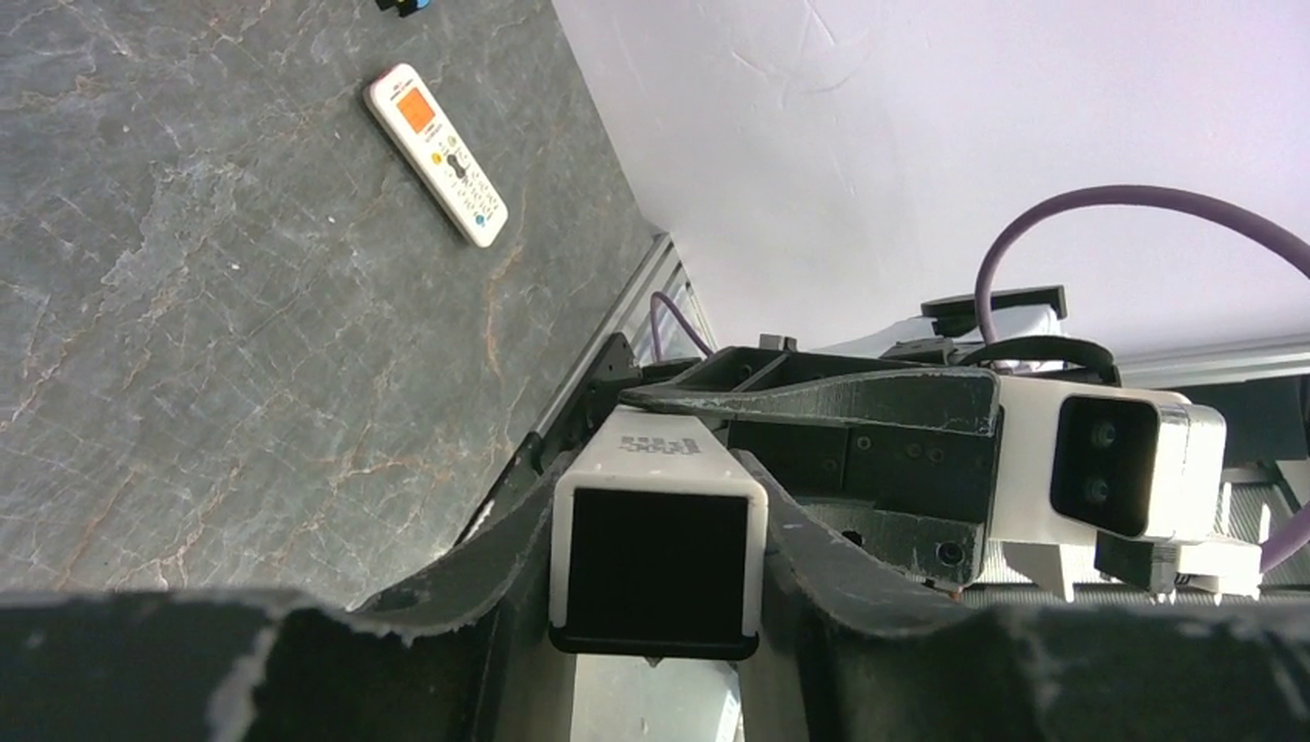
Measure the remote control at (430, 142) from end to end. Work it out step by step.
Actual size ~ 13.0 cm
Opposite edges: (382, 75), (497, 234)
Size in pixels = sqrt((497 - 382)**2 + (234 - 75)**2) = 196 px
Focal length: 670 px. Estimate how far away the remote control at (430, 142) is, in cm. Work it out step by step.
Depth = focal length * actual size / size in pixels = 670 * 13.0 / 196 = 44.4 cm
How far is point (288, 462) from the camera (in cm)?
36.4
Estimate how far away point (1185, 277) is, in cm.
69.8
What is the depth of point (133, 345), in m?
0.306
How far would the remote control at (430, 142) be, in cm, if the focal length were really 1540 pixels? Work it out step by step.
Depth = focal length * actual size / size in pixels = 1540 * 13.0 / 196 = 102.1 cm
